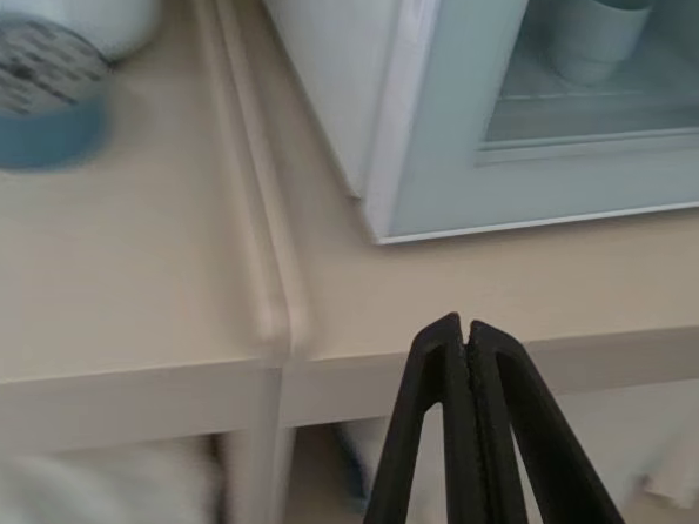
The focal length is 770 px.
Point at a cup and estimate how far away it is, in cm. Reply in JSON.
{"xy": [598, 20], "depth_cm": 63.2}
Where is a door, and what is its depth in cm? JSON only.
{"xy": [445, 181], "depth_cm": 54.4}
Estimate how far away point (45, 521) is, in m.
0.782
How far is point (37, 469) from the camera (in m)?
0.741
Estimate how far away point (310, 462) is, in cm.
102.2
